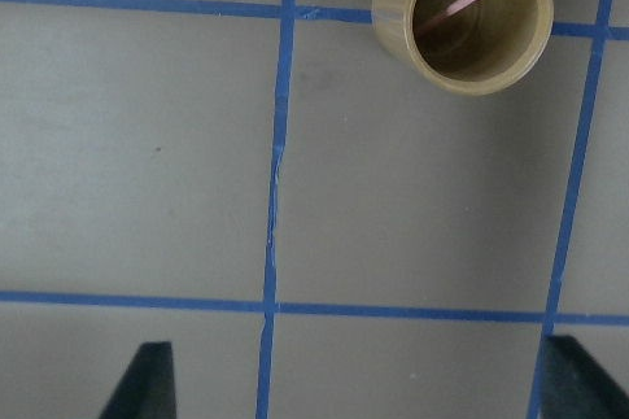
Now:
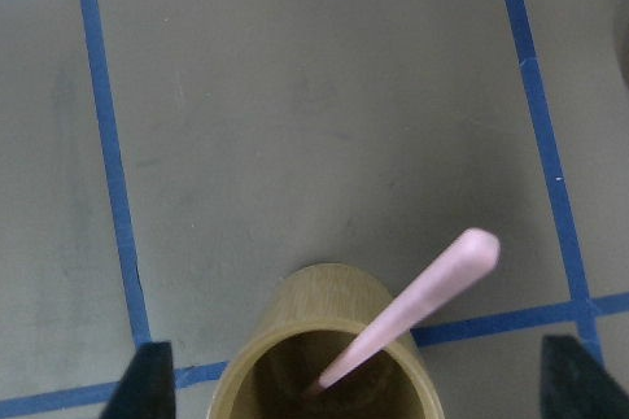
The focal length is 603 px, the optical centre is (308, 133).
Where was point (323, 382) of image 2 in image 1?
[452, 9]
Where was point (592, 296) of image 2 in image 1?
[609, 24]
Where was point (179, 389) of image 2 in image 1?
[308, 21]
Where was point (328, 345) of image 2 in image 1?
[427, 10]
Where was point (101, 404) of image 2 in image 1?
[248, 17]
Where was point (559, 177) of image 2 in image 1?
out of view
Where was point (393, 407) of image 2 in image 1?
[473, 50]
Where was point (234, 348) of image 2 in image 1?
[355, 0]
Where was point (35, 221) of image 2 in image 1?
out of view
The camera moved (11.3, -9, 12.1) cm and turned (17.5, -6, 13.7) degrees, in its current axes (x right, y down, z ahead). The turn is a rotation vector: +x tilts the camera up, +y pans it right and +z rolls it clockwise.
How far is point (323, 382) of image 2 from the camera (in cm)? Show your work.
In image 1: (452, 9)
Lens distortion: small
Corrected for the turn = (452, 9) rotated by (-17.5, 6, -13.7) degrees = (504, 154)
Disparity in y = 154 − 382 = -228 px
Pixels from centre = 154 − 133 = 21 px
Depth = (focal length × move down − pixels from centre × move ahead) / disparity = (603 × (-9) − 21 × 12.1) / (-228) = (-5427 − 254.1) / (-228) = -5681.1 / (-228) = 24.9 cm
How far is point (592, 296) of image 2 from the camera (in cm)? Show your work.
In image 1: (609, 24)
Lens distortion: small
Corrected for the turn = (609, 24) rotated by (-17.5, 6, -13.7) degrees = (669, 129)
Disparity in y = 129 − 296 = -167 px
Pixels from centre = 129 − 133 = -4 px
Depth = (focal length × move down − pixels from centre × move ahead) / disparity = (603 × (-9) − (-4) × 12.1) / (-167) = (-5427 − (-48.4)) / (-167) = -5378.6 / (-167) = 32.2 cm
